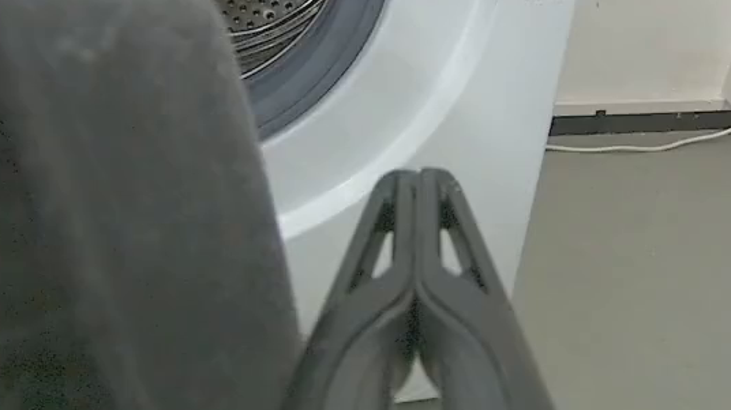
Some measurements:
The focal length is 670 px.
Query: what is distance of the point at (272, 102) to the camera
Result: about 48.4 centimetres
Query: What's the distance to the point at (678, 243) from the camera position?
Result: about 95.4 centimetres
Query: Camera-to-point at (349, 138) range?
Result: about 50.7 centimetres
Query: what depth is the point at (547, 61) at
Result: about 47.3 centimetres
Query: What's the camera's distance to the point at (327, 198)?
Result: about 52.8 centimetres
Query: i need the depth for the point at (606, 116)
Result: about 117.0 centimetres
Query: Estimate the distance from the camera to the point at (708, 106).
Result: about 118.6 centimetres
